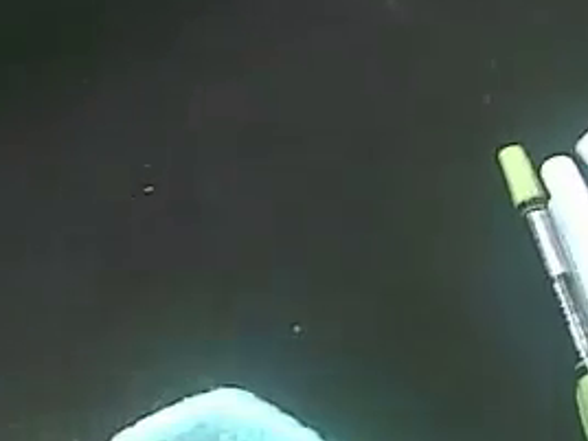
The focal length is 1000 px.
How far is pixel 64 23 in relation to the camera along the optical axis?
1.514 ft

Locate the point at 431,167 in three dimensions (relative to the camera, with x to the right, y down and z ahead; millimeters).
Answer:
(56, -21, 424)

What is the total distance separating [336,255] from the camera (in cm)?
40.3

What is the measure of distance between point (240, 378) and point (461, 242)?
105mm

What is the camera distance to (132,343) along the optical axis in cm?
38.2

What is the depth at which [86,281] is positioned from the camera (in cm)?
39.5

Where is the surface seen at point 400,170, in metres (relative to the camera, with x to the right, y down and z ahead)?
(0.043, -0.021, 0.423)

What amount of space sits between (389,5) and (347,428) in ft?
0.662

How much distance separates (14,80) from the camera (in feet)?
1.461

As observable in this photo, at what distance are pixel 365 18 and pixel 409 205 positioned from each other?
0.098 metres

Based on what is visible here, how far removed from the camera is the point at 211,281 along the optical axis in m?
0.396

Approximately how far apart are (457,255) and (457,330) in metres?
0.032

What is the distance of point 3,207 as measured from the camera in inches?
16.24

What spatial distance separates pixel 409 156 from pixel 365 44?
6.1 centimetres

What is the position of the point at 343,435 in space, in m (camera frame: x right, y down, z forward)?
(0.018, 0.079, 0.364)

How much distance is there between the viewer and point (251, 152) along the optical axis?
0.427m

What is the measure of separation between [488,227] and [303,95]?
0.098 metres

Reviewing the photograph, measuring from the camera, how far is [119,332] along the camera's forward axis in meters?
0.385
